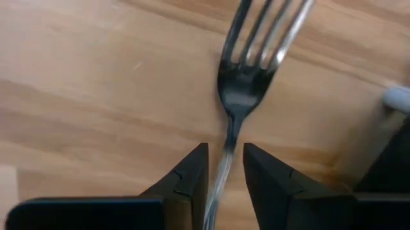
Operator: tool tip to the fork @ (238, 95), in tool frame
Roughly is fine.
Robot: Right by 0 in, up by 1 in, forward by 0 in.
